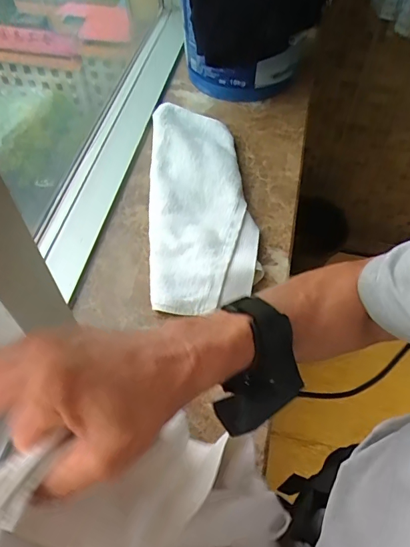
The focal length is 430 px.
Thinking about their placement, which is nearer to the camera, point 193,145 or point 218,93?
point 193,145

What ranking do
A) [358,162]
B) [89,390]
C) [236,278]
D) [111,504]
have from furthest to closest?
1. [358,162]
2. [236,278]
3. [111,504]
4. [89,390]

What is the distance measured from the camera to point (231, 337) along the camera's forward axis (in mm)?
289

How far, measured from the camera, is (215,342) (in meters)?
0.28

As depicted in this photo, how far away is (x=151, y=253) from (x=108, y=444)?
38.1cm

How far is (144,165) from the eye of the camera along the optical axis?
70.2 cm

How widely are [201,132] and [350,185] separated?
0.89 meters

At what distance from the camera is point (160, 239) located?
60.4cm

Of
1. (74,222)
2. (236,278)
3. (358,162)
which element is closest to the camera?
(236,278)

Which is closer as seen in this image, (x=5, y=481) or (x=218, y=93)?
(x=5, y=481)

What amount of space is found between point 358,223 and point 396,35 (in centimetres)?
60.5

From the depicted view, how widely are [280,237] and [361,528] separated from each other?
39.5 centimetres

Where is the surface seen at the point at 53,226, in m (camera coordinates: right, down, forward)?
(-0.224, -0.070, 0.641)

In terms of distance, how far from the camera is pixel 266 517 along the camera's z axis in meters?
0.42

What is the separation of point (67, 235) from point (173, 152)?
201 millimetres

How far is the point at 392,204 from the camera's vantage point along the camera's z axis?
1493 mm

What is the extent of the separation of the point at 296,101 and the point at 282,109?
29mm

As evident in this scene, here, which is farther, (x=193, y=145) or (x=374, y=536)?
(x=193, y=145)

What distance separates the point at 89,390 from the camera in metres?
0.24

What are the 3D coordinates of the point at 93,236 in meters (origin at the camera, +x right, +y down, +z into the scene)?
(-0.160, -0.053, 0.621)

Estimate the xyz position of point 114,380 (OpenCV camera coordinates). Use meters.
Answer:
(-0.051, 0.061, 0.246)

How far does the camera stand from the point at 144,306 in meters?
0.58

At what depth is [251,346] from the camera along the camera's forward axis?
11.76 inches
